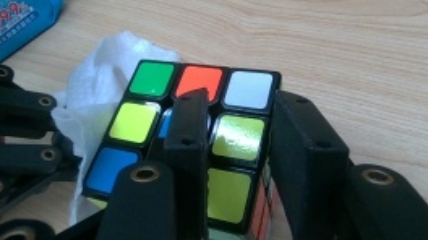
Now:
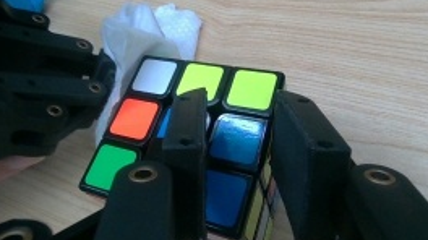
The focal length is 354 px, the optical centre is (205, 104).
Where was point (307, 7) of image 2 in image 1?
[331, 19]
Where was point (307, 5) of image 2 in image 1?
[331, 17]
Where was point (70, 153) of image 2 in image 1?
hidden
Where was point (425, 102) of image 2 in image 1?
out of view
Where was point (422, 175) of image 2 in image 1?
out of view
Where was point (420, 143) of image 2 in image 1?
out of view
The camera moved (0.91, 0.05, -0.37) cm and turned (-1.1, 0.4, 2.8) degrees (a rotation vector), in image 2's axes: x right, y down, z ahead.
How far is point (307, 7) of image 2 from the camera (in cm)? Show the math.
Match in image 1: (331, 19)
Lens distortion: small
With the camera's turn undone = (331, 19) rotated by (1.1, -0.4, -2.8) degrees = (324, 6)
Disparity in x = 324 − 307 = 17 px
Pixels from centre = 324 − 205 = 119 px
Depth = (focal length × move right − pixels from centre × move ahead) ÷ disparity = (354 × 0.91 − 119 × (-0.37)) ÷ 17 = (322.14 − (-44.03)) ÷ 17 = 366.17 ÷ 17 = 21.5 cm
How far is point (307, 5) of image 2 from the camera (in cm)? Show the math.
Match in image 1: (331, 17)
Lens distortion: small
With the camera's turn undone = (331, 17) rotated by (1.1, -0.4, -2.8) degrees = (324, 4)
Disparity in x = 324 − 307 = 17 px
Pixels from centre = 324 − 205 = 119 px
Depth = (focal length × move right − pixels from centre × move ahead) ÷ disparity = (354 × 0.91 − 119 × (-0.37)) ÷ 17 = (322.14 − (-44.03)) ÷ 17 = 366.17 ÷ 17 = 21.5 cm
